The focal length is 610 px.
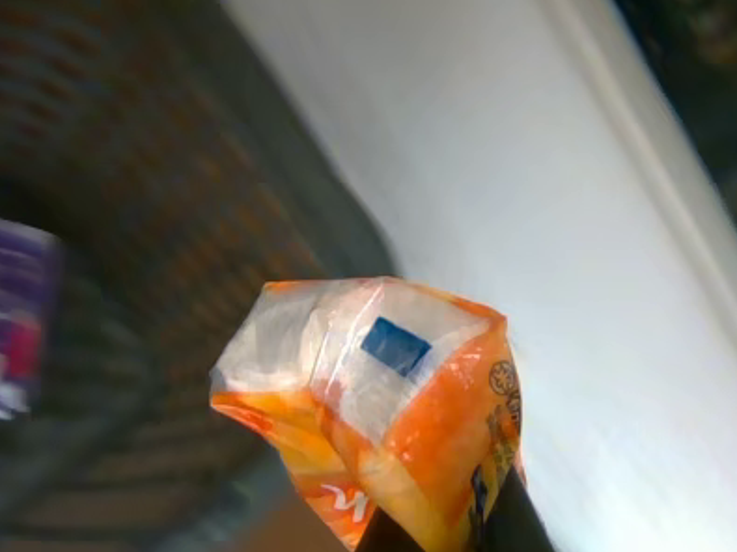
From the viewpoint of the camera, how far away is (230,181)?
0.38 meters

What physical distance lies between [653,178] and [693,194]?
3.7 cm

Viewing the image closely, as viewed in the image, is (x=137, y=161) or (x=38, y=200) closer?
(x=137, y=161)

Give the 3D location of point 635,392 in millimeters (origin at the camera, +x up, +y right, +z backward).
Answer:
(-108, 247, -532)

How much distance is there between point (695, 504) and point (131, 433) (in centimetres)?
50.7

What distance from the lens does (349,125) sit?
584 mm

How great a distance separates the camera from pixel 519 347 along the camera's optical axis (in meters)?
0.59

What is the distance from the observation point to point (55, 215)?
488mm

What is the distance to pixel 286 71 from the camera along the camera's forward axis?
59.8cm

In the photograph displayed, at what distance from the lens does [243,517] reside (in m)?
0.25

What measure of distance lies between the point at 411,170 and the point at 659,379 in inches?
11.66

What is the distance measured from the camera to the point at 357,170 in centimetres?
60.3

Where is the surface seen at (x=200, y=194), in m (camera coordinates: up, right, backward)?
(0.050, -0.102, -0.397)

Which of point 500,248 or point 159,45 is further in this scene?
point 500,248

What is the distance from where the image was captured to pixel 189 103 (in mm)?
367

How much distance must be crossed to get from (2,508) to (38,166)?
22.9cm

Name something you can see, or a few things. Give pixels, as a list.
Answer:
- orange bag [370, 388]

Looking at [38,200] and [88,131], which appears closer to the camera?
[88,131]
